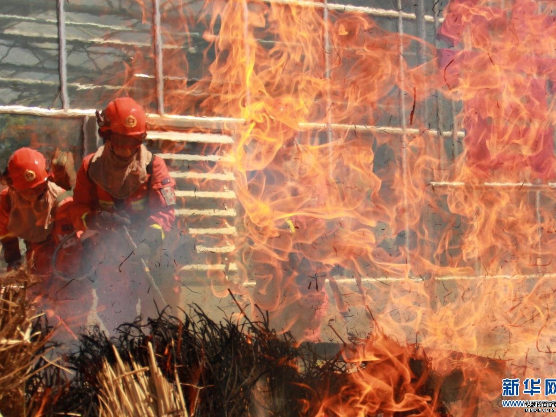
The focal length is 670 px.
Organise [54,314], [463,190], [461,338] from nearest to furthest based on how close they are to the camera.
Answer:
[54,314]
[461,338]
[463,190]

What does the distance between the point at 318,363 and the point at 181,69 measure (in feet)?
13.7

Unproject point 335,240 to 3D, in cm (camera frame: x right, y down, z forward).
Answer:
(57, 32, 669)

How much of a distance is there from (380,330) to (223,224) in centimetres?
280

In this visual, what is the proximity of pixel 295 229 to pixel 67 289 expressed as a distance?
2.22 m

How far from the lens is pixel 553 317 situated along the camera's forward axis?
7.27 m

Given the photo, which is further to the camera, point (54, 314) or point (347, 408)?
point (54, 314)

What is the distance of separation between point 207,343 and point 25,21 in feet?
14.4

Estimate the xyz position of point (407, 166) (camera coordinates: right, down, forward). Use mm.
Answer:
(1609, -526, 8295)

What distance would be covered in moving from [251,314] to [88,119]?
2.44m

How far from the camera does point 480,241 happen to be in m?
8.77

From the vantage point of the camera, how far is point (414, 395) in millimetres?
3937

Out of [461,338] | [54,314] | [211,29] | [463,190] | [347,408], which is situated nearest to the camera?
[347,408]

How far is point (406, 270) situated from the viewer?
7948mm

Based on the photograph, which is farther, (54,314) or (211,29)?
(211,29)

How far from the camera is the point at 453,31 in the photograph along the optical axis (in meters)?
8.31

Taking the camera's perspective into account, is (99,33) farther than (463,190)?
No

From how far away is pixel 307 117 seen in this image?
759cm

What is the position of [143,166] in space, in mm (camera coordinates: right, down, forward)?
(-1114, -346, 5529)

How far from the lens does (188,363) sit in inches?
122

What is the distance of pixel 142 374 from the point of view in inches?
113

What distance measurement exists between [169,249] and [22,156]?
154 cm

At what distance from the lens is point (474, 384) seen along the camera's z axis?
4.13 metres
